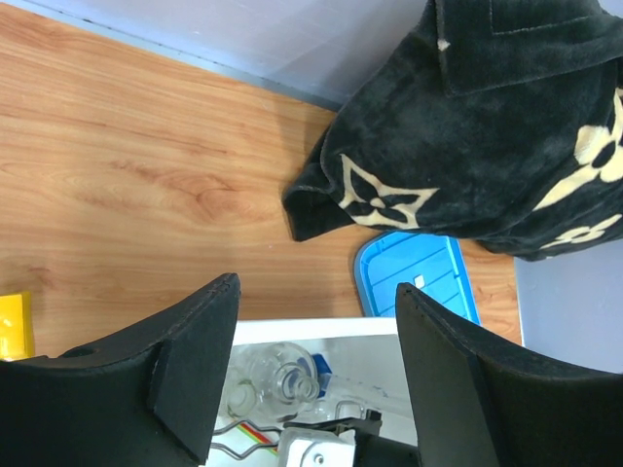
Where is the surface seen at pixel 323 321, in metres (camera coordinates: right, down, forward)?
(0.004, 0.060, 0.270)

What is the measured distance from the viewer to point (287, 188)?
0.48 m

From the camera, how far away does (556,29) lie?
0.30 m

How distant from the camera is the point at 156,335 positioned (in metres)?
0.09

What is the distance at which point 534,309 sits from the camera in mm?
848

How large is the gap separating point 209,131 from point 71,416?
1.352ft

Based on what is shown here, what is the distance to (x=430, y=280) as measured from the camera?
61.3 cm

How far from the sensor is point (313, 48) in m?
0.45

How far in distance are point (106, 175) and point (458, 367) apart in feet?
1.23

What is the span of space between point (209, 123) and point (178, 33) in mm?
99

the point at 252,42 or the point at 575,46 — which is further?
the point at 252,42

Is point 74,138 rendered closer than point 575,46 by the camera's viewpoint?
No

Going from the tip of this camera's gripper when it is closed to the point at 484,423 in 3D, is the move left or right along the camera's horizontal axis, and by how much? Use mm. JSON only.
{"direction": "right", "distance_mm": 30}

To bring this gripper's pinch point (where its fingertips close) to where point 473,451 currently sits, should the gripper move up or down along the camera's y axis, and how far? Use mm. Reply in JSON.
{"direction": "down", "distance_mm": 23}

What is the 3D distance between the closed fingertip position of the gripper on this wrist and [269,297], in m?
0.31

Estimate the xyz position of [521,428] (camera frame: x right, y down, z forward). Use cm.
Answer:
(3.1, 2.9, 5.7)

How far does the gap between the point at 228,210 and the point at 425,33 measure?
265mm

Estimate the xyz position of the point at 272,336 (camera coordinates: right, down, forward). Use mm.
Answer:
(-29, 64, 244)

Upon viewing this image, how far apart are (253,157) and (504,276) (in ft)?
1.92

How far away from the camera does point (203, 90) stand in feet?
1.42

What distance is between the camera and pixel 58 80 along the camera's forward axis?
348 mm

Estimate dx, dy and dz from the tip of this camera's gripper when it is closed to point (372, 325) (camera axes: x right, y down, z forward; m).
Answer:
(0.044, 0.051, 0.147)

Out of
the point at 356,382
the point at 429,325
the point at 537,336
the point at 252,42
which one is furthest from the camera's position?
the point at 537,336

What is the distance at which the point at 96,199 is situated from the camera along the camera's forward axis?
354mm

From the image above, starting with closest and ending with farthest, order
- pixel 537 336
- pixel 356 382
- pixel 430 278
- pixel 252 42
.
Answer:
pixel 252 42 < pixel 356 382 < pixel 430 278 < pixel 537 336

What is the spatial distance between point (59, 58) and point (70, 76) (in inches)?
0.67

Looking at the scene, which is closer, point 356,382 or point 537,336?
point 356,382
